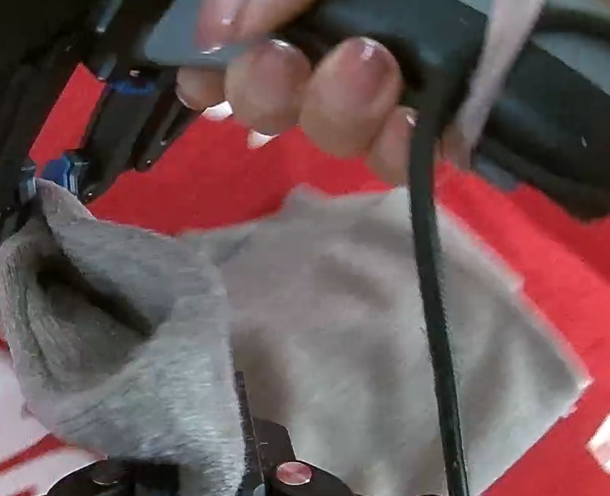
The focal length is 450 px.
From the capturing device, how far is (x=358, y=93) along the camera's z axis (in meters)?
0.075

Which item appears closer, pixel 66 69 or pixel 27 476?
pixel 66 69

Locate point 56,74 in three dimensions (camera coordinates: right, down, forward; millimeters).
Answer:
(-60, -45, 93)

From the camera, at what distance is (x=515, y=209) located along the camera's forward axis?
38.6 cm

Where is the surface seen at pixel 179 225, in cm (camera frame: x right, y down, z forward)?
(-10.8, -2.0, 37.5)

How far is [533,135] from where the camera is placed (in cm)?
6.6

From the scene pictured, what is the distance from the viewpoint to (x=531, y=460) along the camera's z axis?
8.88 inches

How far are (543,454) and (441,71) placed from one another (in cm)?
25.3

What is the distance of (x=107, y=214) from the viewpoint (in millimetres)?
330

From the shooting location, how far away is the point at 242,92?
0.083m

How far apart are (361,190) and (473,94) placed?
367mm

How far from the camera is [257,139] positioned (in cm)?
38.5

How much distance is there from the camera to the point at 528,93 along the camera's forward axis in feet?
0.211

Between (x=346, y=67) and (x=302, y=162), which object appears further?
(x=302, y=162)

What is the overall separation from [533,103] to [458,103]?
0.014 m

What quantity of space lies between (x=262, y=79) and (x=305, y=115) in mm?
11

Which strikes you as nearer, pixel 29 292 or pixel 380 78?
pixel 380 78
